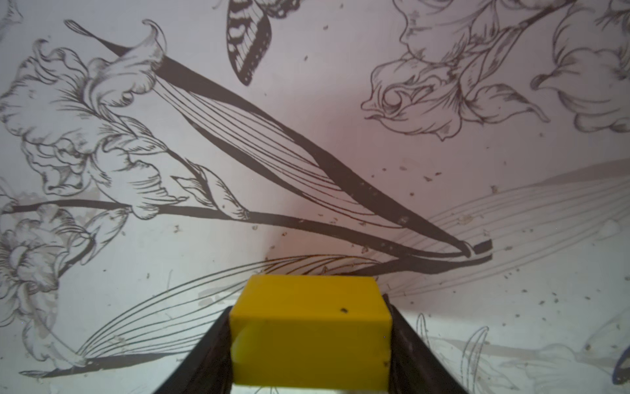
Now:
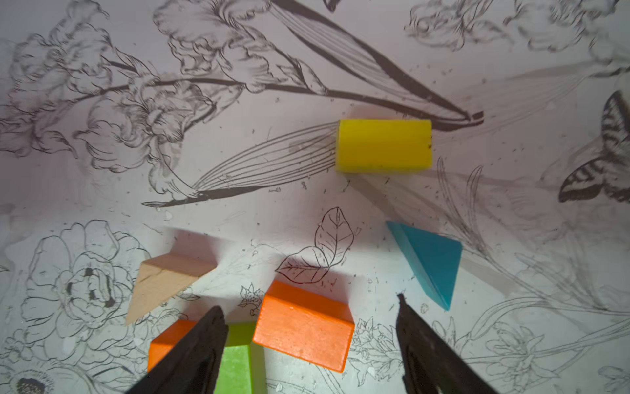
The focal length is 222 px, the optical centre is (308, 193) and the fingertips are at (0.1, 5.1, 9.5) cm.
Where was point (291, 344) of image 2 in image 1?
out of view
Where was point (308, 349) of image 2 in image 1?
out of view
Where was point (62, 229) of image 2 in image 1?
out of view
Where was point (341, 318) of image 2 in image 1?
out of view
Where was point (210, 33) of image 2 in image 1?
[75, 131]
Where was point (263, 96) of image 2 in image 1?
[157, 223]
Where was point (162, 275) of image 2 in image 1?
out of view
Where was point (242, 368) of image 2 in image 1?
out of view
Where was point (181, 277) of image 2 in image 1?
out of view
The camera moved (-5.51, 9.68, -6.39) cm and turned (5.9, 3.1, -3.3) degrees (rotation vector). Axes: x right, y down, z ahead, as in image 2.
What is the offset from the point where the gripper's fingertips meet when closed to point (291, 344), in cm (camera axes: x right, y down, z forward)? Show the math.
In image 1: out of view, so can't triangulate
Depth by eye: about 13.9 cm
Right of the camera: about -1.1 cm
Down from the camera: about 8.9 cm
Offset = (right, down, depth) - fingertips = (-1.1, 8.9, 13.9) - (0.1, 5.1, 9.5) = (-1.2, 3.8, 4.4) cm
Between the fingers? no
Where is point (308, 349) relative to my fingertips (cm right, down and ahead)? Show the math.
In image 1: out of view, so can't triangulate
Depth by eye: about 13.8 cm
Right of the camera: about 0.0 cm
Down from the camera: about 9.1 cm
Offset = (right, down, depth) - fingertips = (0.0, 9.1, 13.8) - (0.1, 5.1, 9.5) = (-0.1, 4.0, 4.3) cm
Between the fingers? no
